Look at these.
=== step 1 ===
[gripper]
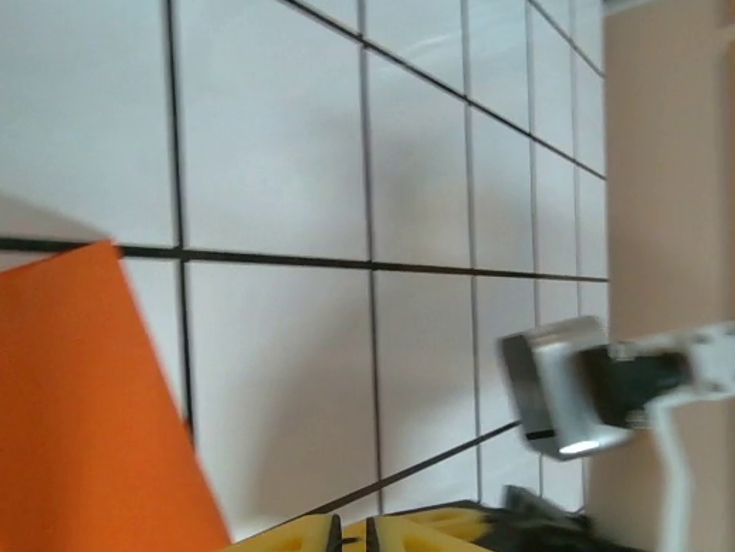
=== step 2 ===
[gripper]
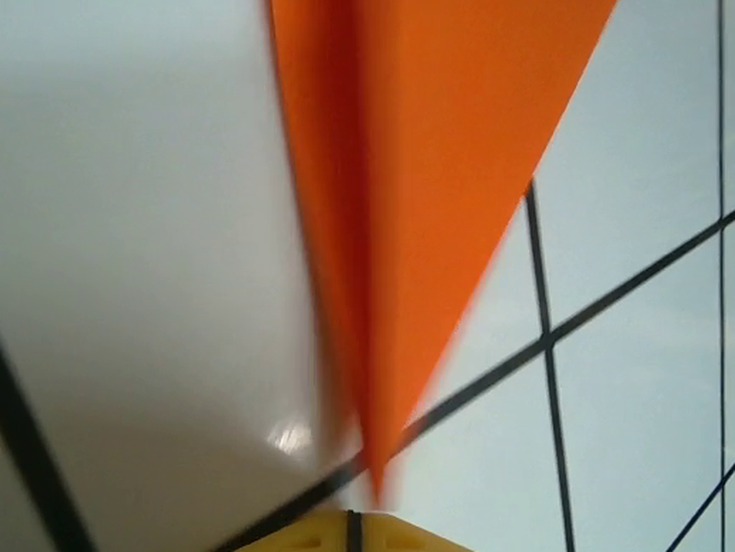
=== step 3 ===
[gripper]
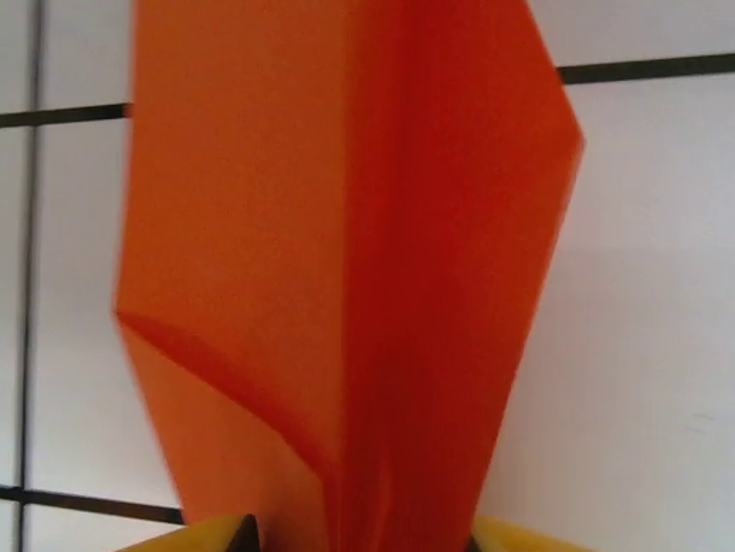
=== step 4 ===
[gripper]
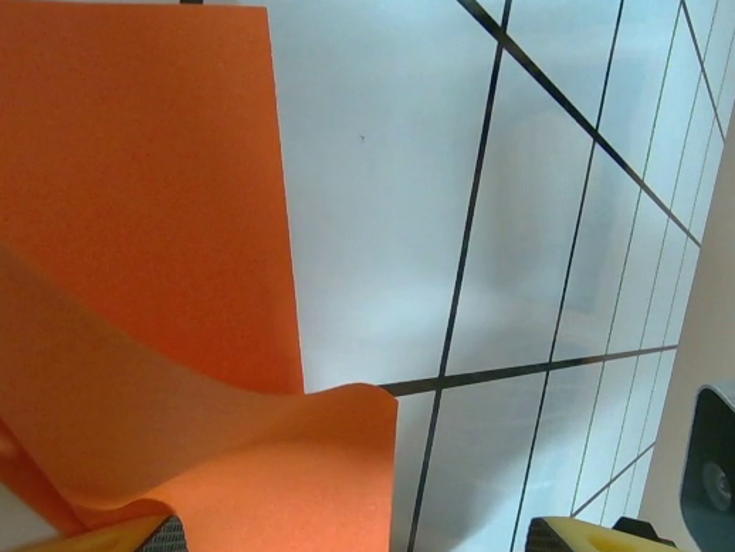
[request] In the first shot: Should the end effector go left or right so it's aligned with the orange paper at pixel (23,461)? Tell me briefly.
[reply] My answer: left.
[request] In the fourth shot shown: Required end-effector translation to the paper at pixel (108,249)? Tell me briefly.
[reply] 3.5cm left, 4.8cm up and 0.8cm forward, relative to the hand.
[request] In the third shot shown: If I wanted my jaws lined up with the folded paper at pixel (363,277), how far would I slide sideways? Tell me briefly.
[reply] Looks like 0.2cm right.
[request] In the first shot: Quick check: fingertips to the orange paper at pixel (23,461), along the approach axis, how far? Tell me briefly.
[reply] The orange paper at pixel (23,461) is 4.3cm ahead.
